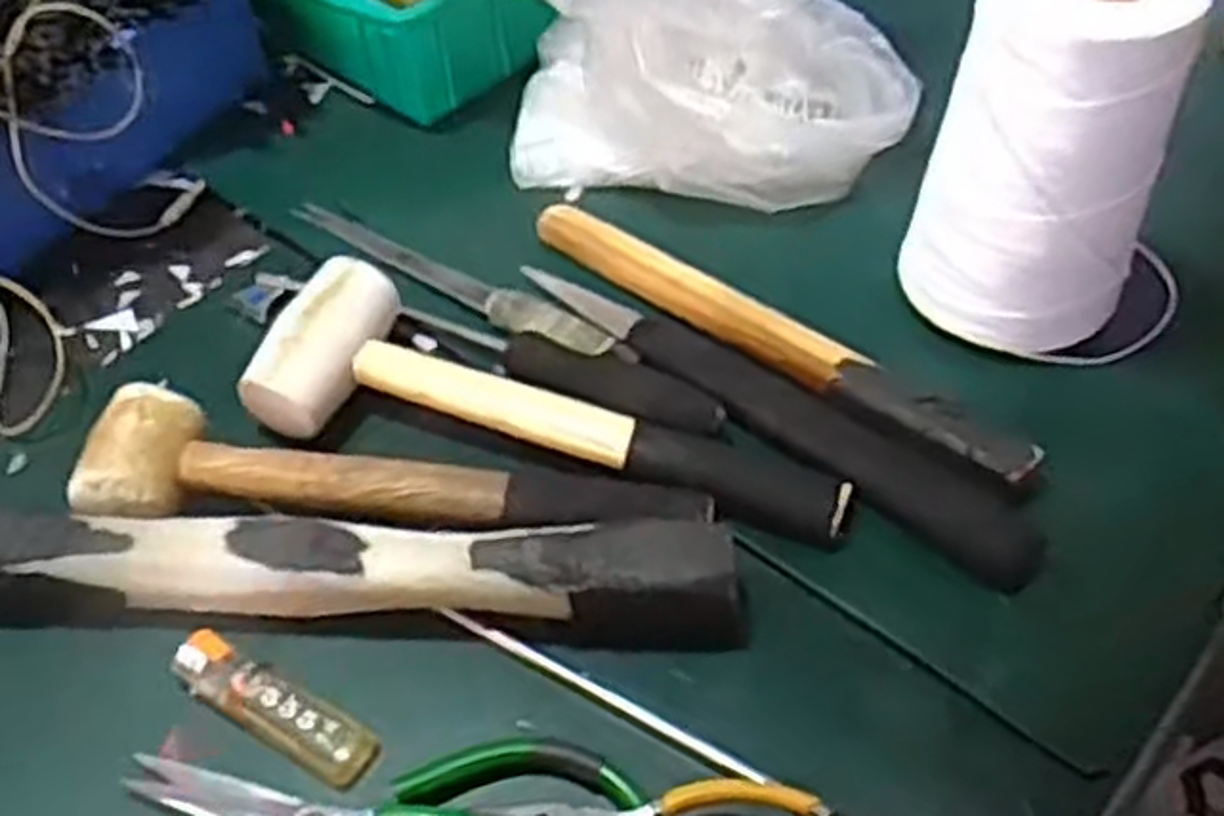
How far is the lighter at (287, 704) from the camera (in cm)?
45.5
